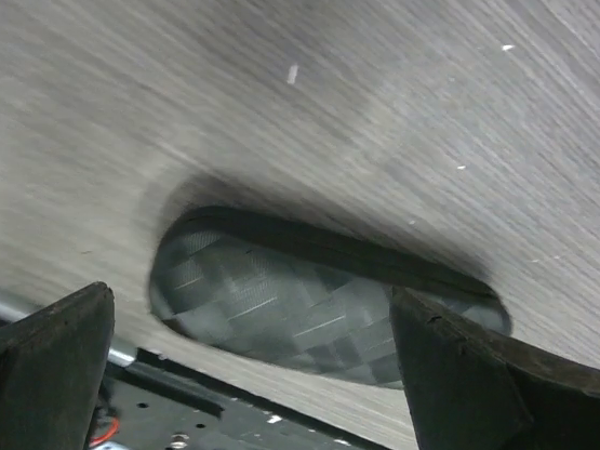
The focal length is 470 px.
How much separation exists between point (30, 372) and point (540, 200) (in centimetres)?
19.2

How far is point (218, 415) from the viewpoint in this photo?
287mm

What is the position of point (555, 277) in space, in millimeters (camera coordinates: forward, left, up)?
(228, -119, -25)

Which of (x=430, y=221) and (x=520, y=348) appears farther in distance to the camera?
(x=430, y=221)

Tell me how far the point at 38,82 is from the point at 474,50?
0.147 metres

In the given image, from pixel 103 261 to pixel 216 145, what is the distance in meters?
0.083

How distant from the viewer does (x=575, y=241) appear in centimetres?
21.5

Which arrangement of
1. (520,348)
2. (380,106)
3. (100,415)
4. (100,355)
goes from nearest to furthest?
(520,348), (100,355), (380,106), (100,415)

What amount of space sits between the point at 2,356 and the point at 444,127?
15.5 cm

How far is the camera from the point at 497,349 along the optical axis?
9.3 cm

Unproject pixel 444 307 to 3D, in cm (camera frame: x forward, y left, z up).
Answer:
(12.1, -3.6, -2.1)

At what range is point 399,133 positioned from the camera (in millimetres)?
176

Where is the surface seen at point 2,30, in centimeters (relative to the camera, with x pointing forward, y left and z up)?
(14.4, 9.6, 6.3)

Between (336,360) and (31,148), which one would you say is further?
(336,360)

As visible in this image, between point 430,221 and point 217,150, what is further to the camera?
point 430,221

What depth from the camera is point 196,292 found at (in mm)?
176

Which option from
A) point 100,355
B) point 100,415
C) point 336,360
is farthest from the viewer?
point 100,415

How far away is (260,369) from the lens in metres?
0.266

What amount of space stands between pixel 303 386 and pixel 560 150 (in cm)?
18.3

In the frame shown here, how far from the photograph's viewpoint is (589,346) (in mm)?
265

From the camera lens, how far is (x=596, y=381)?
0.240ft

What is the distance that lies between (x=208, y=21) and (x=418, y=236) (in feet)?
0.402

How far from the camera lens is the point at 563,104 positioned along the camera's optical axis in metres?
0.173
